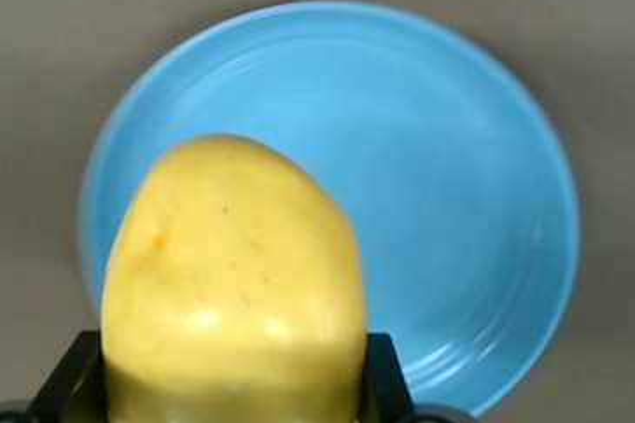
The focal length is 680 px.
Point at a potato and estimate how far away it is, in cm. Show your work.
Position in the image: (233, 325)
Edge pixels: (102, 334), (364, 334)
Size in the image = 364 - 102 = 262 px
Actual size ≈ 5.5 cm
Depth = focal length × actual size / size in the image = 680 × 5.5 / 262 = 14.3 cm
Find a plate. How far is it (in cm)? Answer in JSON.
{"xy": [427, 142], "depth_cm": 27.5}
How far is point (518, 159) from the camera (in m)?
0.263
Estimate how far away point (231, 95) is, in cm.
27.7
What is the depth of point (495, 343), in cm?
28.2
